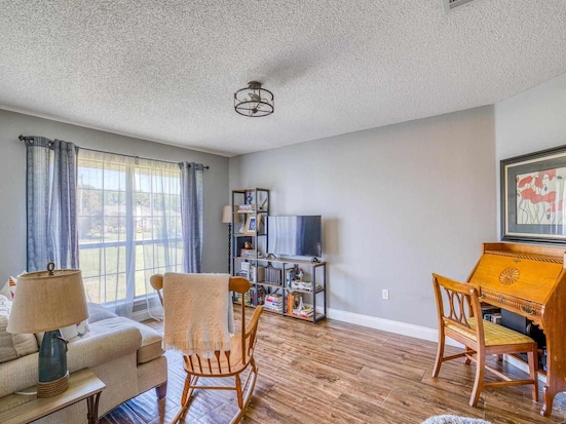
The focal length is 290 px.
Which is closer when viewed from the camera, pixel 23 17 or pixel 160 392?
pixel 23 17

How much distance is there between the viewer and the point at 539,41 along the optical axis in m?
1.81

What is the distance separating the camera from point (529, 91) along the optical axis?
2478 millimetres

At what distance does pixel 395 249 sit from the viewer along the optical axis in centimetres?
336

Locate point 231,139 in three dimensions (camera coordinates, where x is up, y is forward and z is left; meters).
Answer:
(1.02, 4.01, 0.72)

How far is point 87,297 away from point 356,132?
380 cm

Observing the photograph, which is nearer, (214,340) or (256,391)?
(214,340)

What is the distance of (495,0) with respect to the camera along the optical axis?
147cm

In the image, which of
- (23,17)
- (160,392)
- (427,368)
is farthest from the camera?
(427,368)

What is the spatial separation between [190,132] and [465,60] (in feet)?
9.84

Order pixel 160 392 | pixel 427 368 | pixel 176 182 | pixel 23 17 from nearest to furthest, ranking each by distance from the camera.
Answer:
1. pixel 23 17
2. pixel 160 392
3. pixel 427 368
4. pixel 176 182

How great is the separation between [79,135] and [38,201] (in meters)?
0.91

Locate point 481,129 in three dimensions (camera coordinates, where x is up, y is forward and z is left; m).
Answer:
(0.82, 2.86, -1.98)

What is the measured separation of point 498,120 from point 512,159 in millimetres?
439

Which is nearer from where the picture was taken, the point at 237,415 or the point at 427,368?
the point at 237,415

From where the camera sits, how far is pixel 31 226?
2829mm

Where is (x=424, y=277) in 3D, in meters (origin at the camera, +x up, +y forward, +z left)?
(-0.73, 3.17, -1.57)

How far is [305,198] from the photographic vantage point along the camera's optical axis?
4152 mm

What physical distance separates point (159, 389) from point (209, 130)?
9.11ft

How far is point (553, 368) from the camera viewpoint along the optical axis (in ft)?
6.35

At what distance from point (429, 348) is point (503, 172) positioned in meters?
1.87

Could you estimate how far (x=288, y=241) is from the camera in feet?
13.3

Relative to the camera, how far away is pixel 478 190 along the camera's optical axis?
2.87 metres
